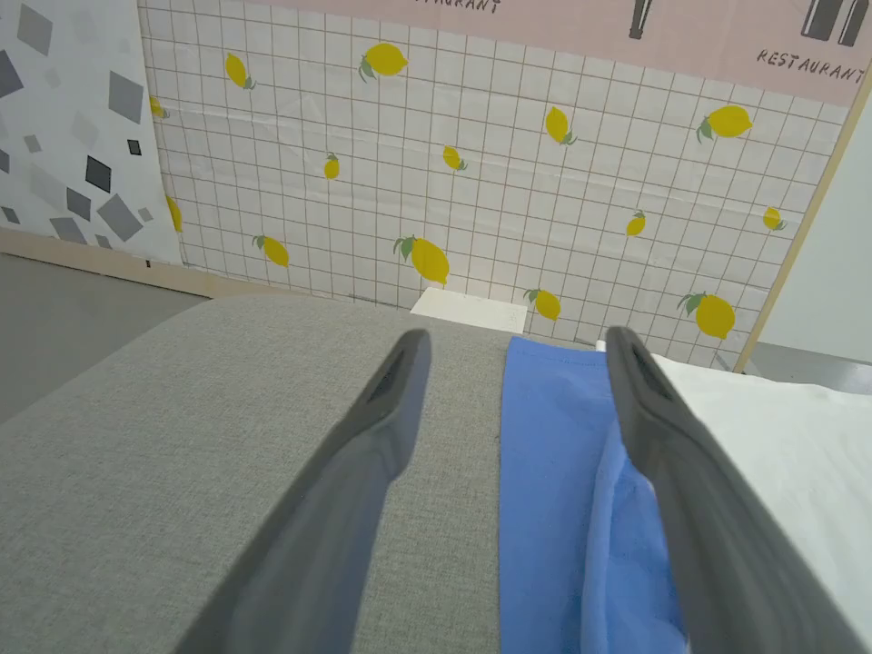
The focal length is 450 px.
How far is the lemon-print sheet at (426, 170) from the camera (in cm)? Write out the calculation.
Physical size: about 121.5 cm
Edge pixels: (155, 120), (792, 238)
Size in pixels = sqrt((792 - 155)^2 + (238 - 120)^2) = 648 px
Depth = focal length * physical size / size in pixels = 450 * 121.5 / 648 = 84.4 cm
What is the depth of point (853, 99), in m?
0.68
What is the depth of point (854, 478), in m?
0.29
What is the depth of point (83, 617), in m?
0.16
